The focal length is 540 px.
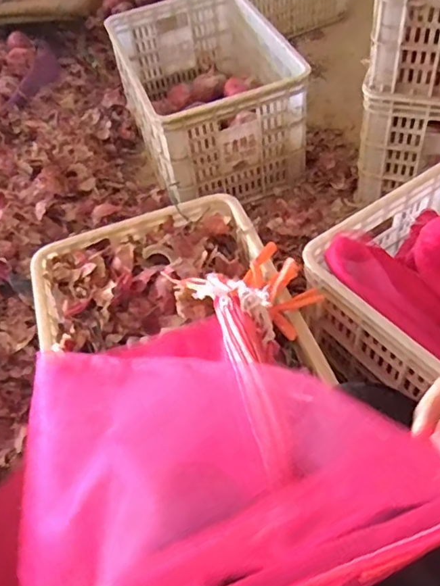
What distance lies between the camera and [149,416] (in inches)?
22.88

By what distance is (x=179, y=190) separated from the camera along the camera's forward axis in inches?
49.94

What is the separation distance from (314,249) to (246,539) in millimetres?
501

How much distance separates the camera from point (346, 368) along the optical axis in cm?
88.7

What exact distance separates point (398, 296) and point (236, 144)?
0.633 m

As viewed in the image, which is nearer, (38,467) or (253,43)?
(38,467)

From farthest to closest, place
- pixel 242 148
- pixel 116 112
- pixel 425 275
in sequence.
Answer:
pixel 116 112
pixel 242 148
pixel 425 275

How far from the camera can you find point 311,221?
1.254m

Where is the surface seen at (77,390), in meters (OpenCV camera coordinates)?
(-0.180, 0.123, 0.680)

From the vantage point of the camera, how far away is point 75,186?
4.480 ft

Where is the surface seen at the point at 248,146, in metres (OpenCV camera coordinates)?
(0.065, -0.335, 1.252)

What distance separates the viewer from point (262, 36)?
1330 millimetres

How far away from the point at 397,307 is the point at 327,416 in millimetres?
337

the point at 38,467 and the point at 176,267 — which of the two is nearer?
the point at 38,467

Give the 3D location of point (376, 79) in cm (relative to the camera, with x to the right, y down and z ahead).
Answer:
(30.6, -41.8, 108.0)

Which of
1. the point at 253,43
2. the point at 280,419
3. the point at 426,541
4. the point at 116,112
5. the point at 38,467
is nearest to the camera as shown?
the point at 426,541

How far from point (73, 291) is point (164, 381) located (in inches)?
12.69

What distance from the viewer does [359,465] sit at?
1.353 ft

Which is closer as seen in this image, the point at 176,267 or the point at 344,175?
the point at 176,267

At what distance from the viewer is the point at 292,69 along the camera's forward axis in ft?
4.136

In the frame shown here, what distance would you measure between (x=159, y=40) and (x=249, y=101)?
523mm

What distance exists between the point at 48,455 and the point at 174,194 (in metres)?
0.771

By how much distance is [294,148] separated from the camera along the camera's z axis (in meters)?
1.299
